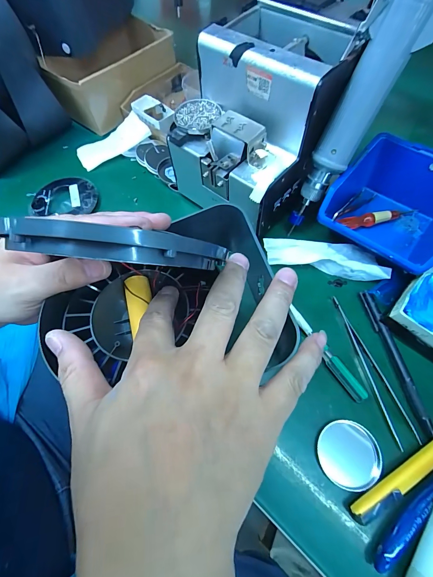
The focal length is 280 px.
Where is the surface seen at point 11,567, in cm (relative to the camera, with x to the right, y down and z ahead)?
(-16.9, 23.1, 23.0)

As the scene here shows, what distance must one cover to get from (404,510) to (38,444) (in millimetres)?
378

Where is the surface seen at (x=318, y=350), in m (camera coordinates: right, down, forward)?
(0.068, 0.041, 0.185)

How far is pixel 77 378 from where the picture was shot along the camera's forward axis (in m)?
0.169

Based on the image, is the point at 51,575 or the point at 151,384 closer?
the point at 151,384

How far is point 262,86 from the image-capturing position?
23.6 cm

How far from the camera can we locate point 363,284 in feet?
0.945

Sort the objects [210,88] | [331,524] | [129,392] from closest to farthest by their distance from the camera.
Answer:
1. [129,392]
2. [331,524]
3. [210,88]

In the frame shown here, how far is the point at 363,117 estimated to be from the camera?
0.780ft

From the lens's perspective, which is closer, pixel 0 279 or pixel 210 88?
pixel 0 279

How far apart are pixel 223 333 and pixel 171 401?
4.8 centimetres

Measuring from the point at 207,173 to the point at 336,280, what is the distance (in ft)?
0.572

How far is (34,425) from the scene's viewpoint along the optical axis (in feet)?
1.154

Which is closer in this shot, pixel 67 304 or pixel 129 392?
pixel 129 392

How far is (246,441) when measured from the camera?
0.145 meters

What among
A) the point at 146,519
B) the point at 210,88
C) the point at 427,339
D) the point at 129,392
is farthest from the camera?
the point at 210,88

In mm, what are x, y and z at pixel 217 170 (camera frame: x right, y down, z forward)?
(1, -117, 275)

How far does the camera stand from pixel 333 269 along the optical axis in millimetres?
290

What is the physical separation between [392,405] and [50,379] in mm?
400

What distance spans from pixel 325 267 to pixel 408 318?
0.293ft

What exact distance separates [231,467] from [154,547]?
0.144ft

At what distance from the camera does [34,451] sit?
32.4 centimetres

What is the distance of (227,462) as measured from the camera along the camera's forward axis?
0.137 metres
